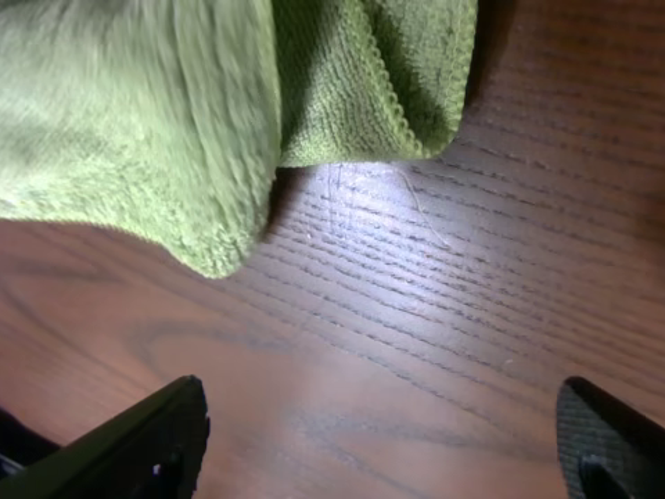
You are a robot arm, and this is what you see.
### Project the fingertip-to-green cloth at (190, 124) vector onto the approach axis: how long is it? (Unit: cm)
5

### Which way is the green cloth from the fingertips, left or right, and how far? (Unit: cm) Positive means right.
-5

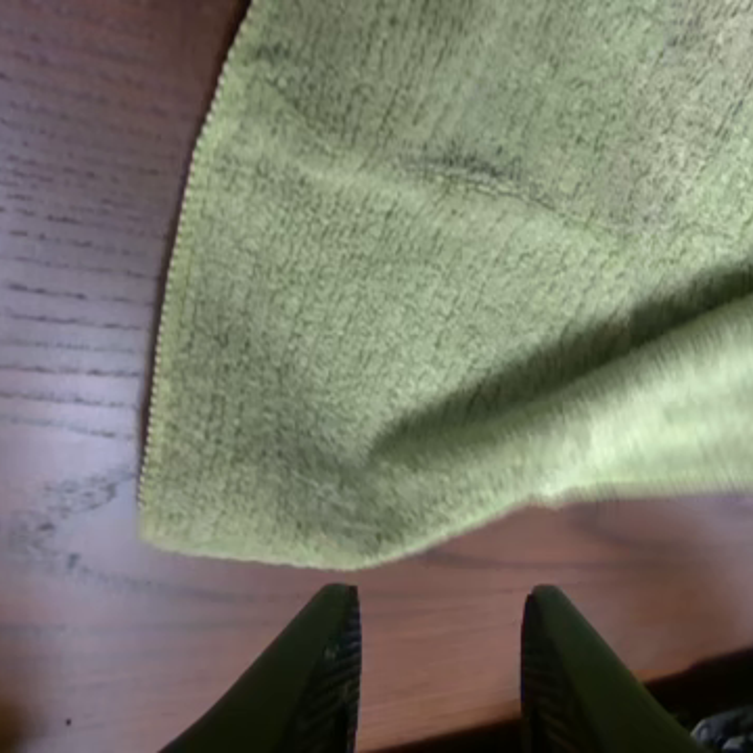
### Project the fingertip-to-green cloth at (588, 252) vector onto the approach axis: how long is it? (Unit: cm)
14

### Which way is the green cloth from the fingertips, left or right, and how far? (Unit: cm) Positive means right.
+5

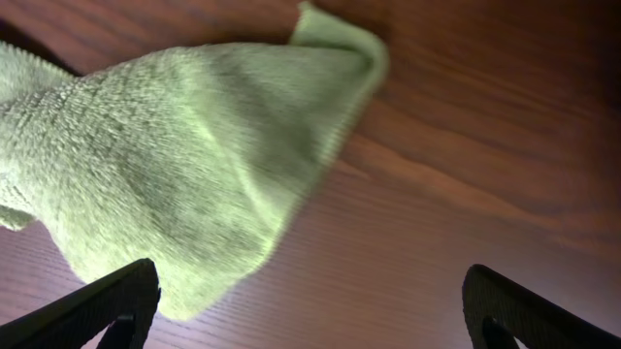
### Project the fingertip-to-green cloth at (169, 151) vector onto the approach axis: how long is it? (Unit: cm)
11

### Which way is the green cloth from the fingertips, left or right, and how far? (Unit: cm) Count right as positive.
-9

